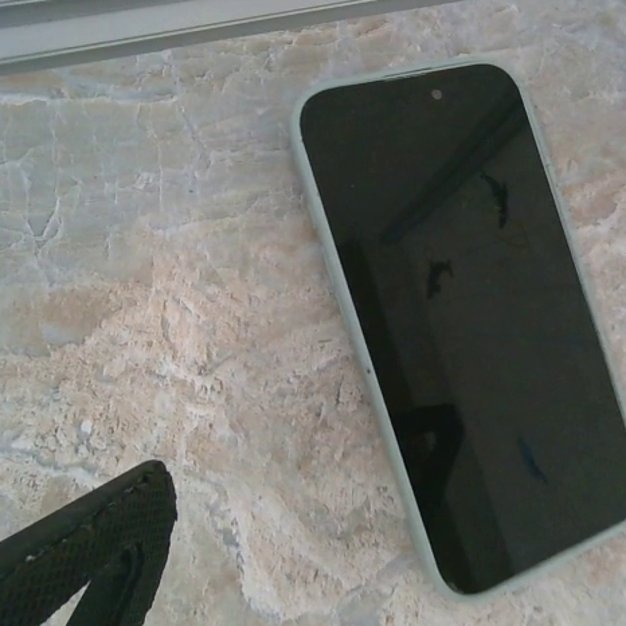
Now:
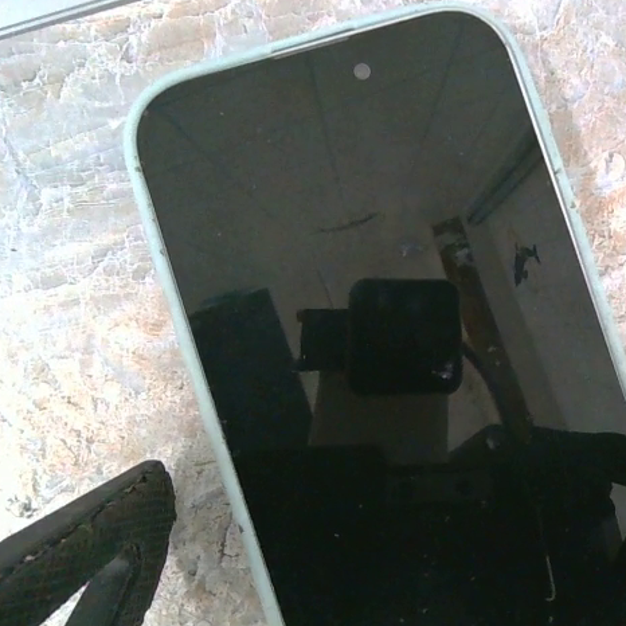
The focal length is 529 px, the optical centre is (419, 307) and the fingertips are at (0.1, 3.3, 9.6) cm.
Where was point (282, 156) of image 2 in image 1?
[388, 142]
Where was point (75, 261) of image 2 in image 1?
[235, 201]
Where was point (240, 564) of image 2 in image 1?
[349, 408]
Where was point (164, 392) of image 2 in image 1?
[297, 293]
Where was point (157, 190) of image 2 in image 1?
[312, 155]
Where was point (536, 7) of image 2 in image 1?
[526, 65]
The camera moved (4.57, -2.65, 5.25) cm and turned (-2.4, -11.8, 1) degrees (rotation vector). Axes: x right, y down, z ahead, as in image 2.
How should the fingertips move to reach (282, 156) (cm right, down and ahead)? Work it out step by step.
Match in image 1: (388, 142)
Lens distortion: small
With the camera's turn undone = (388, 142) rotated by (2.4, 11.8, -1) degrees = (495, 115)
Shift in x = 495 - 282 = 213 px
Pixels from centre = 495 - 419 = 76 px
Depth = (focal length * move right - pixels from centre * move ahead) / shift = (529 * 4.57 - 76 * 5.25) / 213 = (2417.53 - 399) / 213 = 2018.53 / 213 = 9.5 cm
Right of the camera = (x - centre x) * depth / focal length = (282 - 419) * 9.5 / 529 = -2.5 cm
Down from the camera = (y - centre y) * depth / focal length = (156 - 307) * 9.5 / 529 = -2.7 cm
From the fingertips = (right, down, depth) - fingertips = (-2.5, -2.7, 9.5) - (0.1, 3.3, 9.6) = (-2.6, -6.0, -0.1) cm
Between the fingers? no
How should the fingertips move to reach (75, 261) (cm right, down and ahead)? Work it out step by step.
Match in image 1: (235, 201)
Lens distortion: small
With the camera's turn undone = (235, 201) rotated by (2.4, 11.8, -1) degrees = (348, 186)
Shift in x = 348 - 75 = 273 px
Pixels from centre = 348 - 419 = -71 px
Depth = (focal length * move right - pixels from centre * move ahead) / shift = (529 * 4.57 - (-71) * 5.25) / 273 = (2417.53 - (-372.75)) / 273 = 2790.28 / 273 = 10.2 cm
Right of the camera = (x - centre x) * depth / focal length = (75 - 419) * 10.2 / 529 = -6.6 cm
Down from the camera = (y - centre y) * depth / focal length = (261 - 307) * 10.2 / 529 = -0.9 cm
From the fingertips = (right, down, depth) - fingertips = (-6.6, -0.9, 10.2) - (0.1, 3.3, 9.6) = (-6.7, -4.2, 0.6) cm
Between the fingers? no
